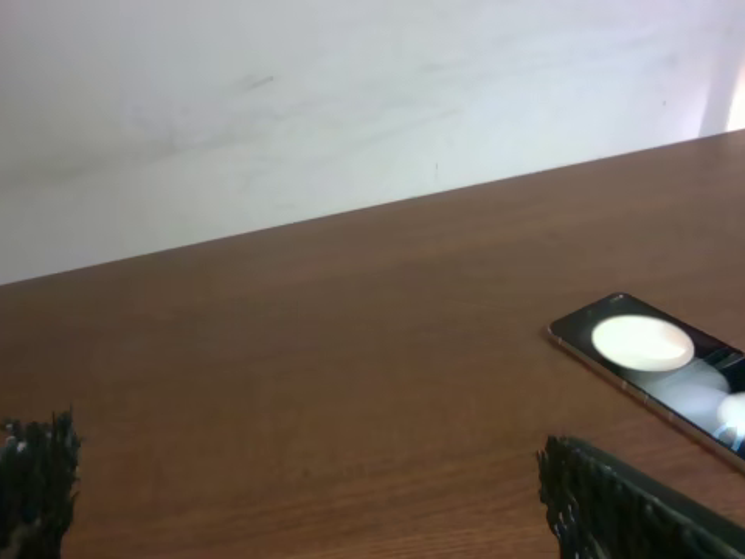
With the gripper as reference, the phone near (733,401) sits to the right.
In the pointing direction, the distance still to close between the jaws and the phone is 147 millimetres.
